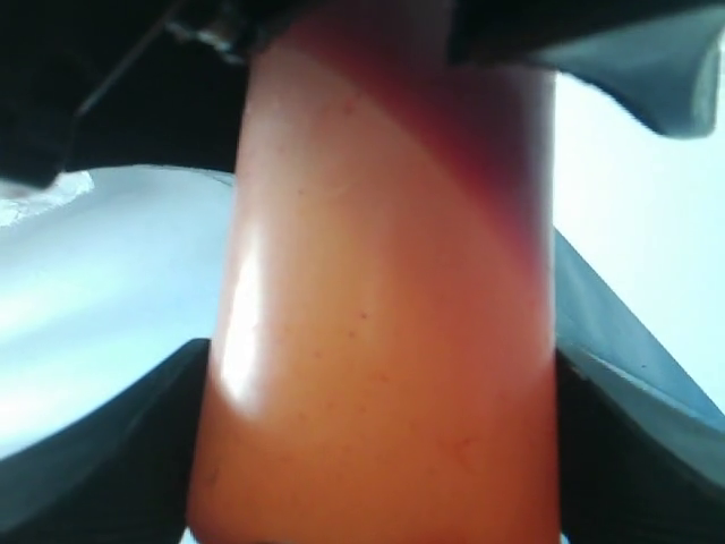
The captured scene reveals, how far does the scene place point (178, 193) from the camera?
962mm

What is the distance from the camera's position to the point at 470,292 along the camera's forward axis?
0.281 ft

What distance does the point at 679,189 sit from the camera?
1.137 feet

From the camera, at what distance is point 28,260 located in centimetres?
87.7

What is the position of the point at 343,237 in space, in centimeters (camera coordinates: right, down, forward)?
(-0.3, -0.1, 8.6)

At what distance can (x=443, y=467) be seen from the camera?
0.080 m

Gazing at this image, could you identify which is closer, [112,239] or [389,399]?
[389,399]

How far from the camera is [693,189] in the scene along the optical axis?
337 millimetres

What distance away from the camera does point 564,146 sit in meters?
0.398

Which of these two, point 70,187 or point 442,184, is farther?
point 70,187

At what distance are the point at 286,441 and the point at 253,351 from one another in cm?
1.5

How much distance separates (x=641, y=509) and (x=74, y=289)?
0.939 m

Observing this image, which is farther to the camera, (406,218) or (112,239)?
(112,239)

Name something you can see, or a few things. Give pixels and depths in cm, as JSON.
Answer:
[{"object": "bottle", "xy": [385, 306], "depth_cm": 8.3}]

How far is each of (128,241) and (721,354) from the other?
0.819 metres

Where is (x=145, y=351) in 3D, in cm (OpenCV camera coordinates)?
(-33.6, 16.4, 87.7)

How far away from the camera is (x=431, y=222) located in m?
0.086

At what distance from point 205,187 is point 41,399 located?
0.413m
